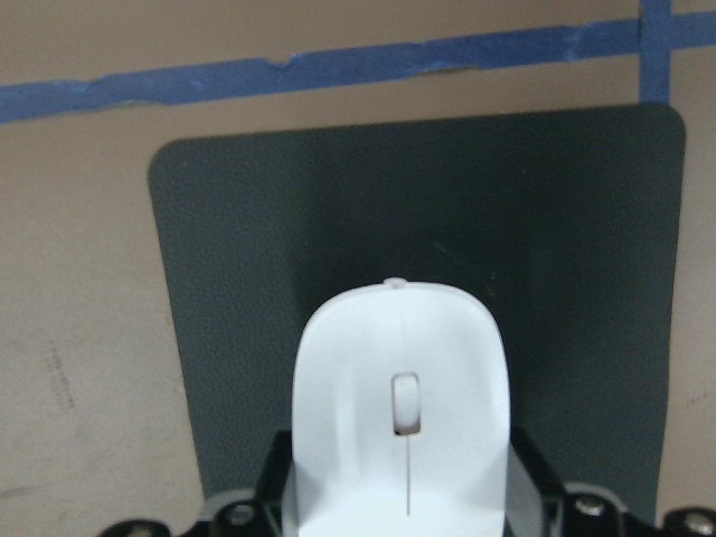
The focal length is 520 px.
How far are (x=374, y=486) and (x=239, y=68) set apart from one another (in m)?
0.118

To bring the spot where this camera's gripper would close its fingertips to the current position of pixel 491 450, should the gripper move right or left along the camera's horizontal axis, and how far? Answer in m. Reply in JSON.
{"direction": "right", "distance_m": 0.023}

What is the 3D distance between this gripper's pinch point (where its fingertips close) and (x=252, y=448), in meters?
0.049

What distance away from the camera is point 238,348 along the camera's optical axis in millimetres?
164

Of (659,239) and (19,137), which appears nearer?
(19,137)

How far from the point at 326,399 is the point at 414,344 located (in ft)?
0.089

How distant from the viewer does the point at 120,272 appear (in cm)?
15.5

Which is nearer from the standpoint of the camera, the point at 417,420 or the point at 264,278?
the point at 417,420

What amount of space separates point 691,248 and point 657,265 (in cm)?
1.3

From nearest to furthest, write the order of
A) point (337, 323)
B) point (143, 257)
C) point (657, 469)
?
point (337, 323)
point (143, 257)
point (657, 469)

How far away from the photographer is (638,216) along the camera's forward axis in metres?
0.165

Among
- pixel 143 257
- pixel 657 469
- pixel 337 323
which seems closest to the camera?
pixel 337 323

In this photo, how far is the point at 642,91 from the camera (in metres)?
0.156

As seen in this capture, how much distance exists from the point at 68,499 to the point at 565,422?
0.559ft

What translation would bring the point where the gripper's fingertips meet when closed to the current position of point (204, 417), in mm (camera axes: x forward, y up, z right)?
(9, 9, -62)

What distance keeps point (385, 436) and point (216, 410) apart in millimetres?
62

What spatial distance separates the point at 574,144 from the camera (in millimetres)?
158

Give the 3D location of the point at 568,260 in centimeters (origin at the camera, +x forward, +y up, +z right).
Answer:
(16.7, 0.3, 6.7)

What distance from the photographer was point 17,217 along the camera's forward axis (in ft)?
0.486

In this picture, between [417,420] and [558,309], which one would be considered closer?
[417,420]

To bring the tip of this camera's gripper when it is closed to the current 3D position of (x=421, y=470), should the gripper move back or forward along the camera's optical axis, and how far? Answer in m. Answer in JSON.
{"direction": "back", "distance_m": 0.023}

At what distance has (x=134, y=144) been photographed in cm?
14.6

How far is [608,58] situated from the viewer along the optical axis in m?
0.152

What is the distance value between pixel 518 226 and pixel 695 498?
0.434 feet

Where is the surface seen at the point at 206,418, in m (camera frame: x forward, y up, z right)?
(0.169, -0.049, -0.050)

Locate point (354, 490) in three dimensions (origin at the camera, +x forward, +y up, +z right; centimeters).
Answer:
(13.6, -5.8, -0.2)

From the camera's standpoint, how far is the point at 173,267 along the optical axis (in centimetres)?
15.6
